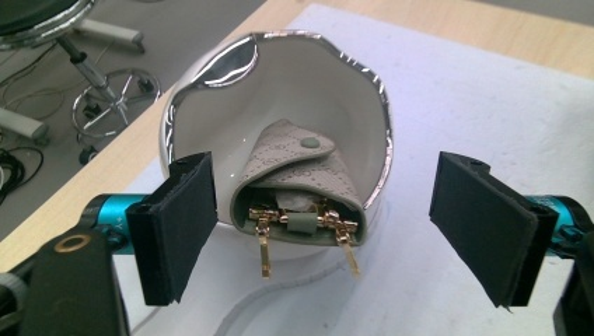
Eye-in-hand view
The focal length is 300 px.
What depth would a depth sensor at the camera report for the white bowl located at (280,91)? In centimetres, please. 18.9 cm.
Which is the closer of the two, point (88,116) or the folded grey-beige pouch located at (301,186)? The folded grey-beige pouch located at (301,186).
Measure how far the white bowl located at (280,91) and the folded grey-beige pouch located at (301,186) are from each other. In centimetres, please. 7.9 cm.
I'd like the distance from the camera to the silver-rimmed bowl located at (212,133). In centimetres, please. 17.0 cm.
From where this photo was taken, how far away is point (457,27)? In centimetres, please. 34.4 cm.
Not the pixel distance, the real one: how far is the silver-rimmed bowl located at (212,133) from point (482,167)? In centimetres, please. 13.2 cm.
